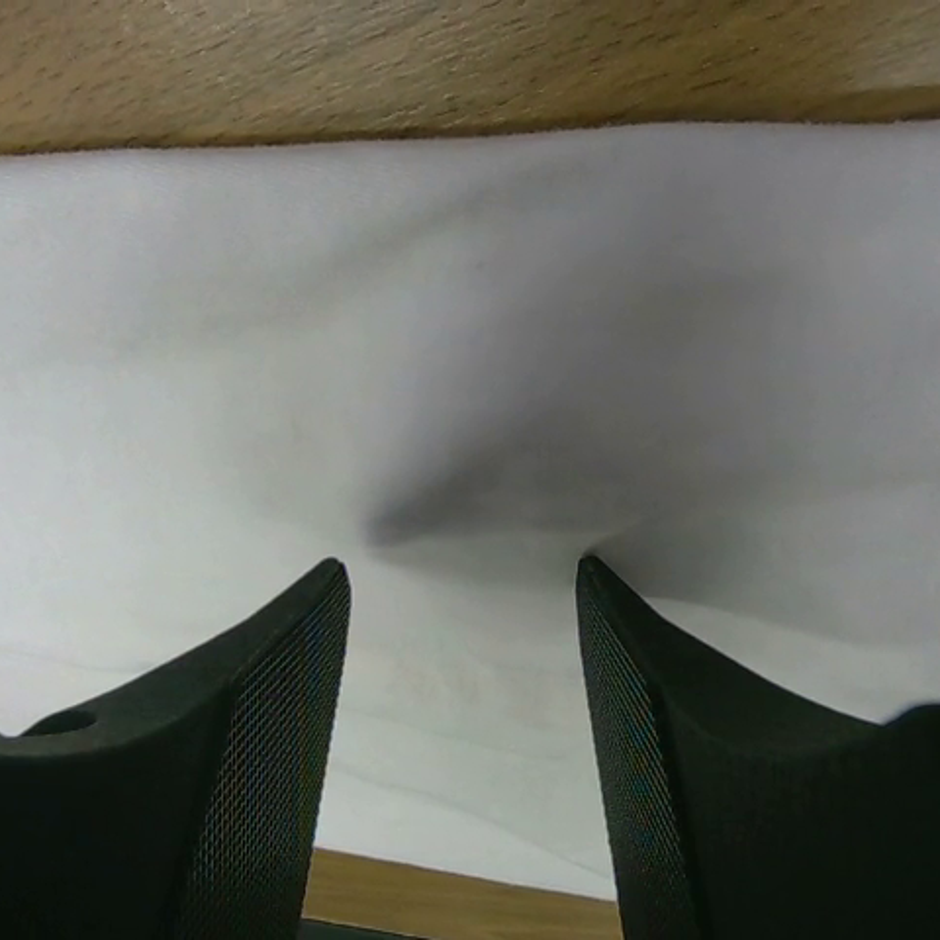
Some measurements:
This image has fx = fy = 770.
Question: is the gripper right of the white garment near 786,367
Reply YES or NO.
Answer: NO

